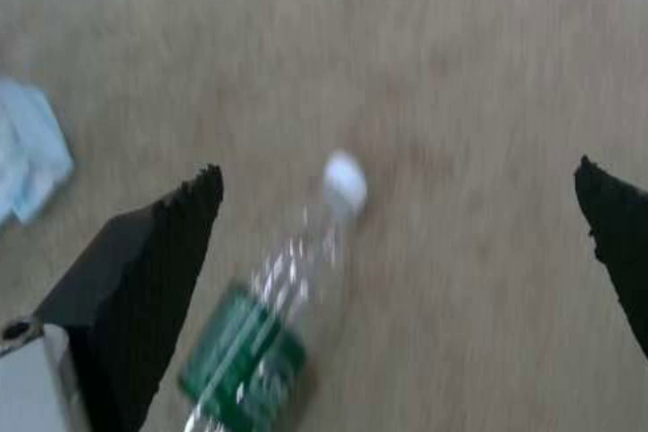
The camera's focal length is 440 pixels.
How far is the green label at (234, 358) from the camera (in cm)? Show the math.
Physical size ≈ 5.7 cm
Edges: (200, 338), (290, 392)
Size in pixels = sqrt((290 - 200)^2 + (392 - 338)^2) = 105 px
Distance from the camera = focal length * physical size / size in pixels = 440 * 5.7 / 105 = 23.9 cm
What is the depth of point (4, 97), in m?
0.38
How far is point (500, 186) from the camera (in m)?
0.30
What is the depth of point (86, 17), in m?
0.45
